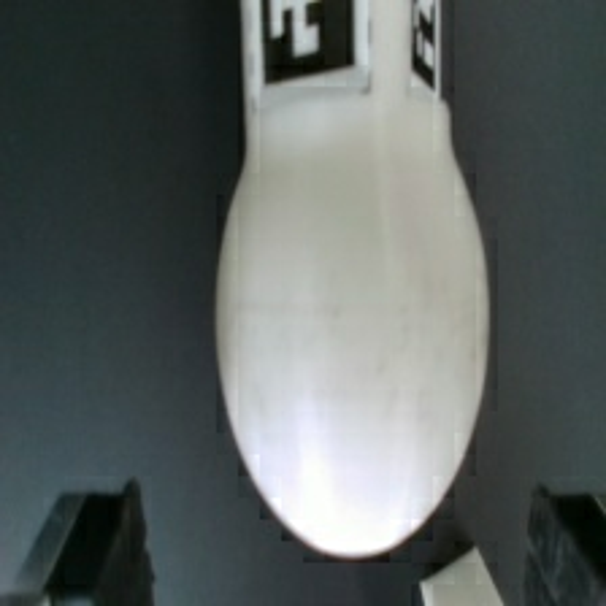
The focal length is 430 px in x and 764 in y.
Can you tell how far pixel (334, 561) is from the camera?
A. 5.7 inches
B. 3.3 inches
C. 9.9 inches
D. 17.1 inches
A

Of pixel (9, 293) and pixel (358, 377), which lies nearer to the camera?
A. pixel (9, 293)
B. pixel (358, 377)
B

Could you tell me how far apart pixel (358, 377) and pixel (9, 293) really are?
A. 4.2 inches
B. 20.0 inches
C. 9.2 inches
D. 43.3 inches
A

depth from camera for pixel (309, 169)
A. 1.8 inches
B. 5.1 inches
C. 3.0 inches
C

